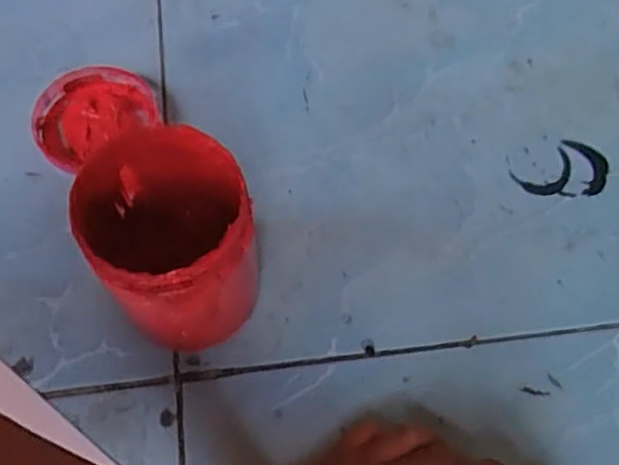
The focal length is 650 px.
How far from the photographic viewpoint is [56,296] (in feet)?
1.44

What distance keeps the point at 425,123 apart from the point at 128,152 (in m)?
0.24

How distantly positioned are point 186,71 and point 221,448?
11.22 inches

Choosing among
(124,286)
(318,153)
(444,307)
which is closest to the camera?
(124,286)

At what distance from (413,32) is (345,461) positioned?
0.34 metres

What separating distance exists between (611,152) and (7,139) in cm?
45.5

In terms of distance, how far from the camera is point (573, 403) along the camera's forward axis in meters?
0.42

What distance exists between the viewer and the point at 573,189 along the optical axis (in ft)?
1.59

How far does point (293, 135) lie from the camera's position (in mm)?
494

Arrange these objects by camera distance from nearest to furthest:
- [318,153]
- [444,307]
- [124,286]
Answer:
[124,286]
[444,307]
[318,153]

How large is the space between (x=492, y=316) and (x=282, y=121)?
0.688ft

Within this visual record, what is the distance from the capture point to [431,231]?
465 mm

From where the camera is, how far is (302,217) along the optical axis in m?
0.47

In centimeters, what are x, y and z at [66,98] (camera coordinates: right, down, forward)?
(-18.3, -10.1, 49.3)

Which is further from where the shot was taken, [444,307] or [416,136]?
[416,136]

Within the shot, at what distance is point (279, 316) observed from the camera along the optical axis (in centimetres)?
43.7

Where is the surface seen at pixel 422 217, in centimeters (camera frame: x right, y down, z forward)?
(8.1, -1.1, 47.0)

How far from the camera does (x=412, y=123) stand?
0.50 m

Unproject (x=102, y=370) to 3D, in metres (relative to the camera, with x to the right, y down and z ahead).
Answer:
(-0.132, 0.088, 0.418)

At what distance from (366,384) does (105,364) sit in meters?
0.17

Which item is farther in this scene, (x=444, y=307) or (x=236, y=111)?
(x=236, y=111)

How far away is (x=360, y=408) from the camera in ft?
1.36

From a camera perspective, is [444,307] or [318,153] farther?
[318,153]
